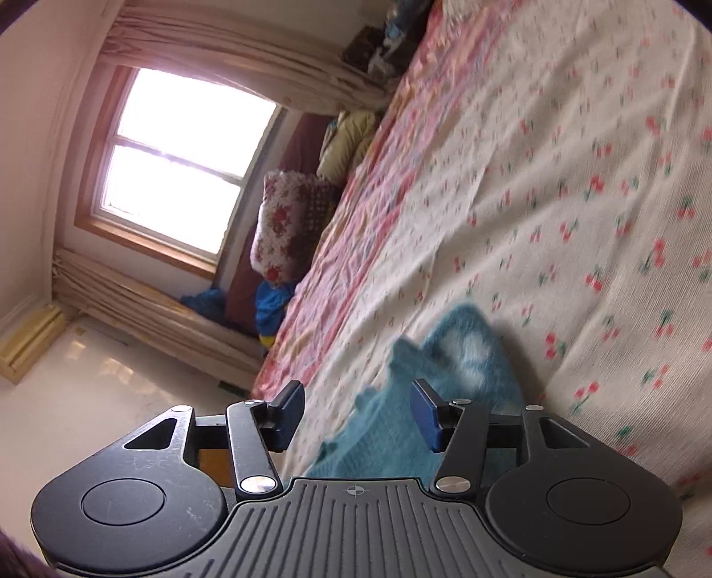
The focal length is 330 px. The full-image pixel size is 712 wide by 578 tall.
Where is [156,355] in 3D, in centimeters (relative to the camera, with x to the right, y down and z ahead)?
(-164.4, 53.0, 234.6)

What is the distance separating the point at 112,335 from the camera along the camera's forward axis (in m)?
2.239

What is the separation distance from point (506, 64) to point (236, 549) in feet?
1.706

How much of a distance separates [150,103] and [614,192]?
9.324 feet

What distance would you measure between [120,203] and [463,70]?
2.801 metres

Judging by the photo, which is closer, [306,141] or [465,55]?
[465,55]

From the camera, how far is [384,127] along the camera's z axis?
0.822 meters

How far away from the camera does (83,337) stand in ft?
6.669

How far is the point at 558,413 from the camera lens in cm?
14.1

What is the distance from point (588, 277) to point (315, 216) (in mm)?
1566

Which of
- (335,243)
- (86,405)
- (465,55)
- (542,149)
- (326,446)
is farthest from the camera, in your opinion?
(86,405)

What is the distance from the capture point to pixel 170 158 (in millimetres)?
2097

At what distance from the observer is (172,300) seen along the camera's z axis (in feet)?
7.619

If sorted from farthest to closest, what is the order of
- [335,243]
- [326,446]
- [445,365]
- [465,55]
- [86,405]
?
[86,405], [335,243], [465,55], [326,446], [445,365]

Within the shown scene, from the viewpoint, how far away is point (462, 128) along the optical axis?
1.327 ft

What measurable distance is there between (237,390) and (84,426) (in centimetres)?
129.1

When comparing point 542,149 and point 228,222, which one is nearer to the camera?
point 542,149

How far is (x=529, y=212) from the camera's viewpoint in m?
0.230

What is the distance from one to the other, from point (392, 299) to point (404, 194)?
8.27 inches

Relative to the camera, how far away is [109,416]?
166.6 cm

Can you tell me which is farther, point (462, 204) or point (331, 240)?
point (331, 240)

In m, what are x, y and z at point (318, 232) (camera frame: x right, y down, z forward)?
(-0.188, -0.286, 1.655)

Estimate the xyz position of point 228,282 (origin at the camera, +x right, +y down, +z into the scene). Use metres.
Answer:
(-0.971, -0.058, 2.399)
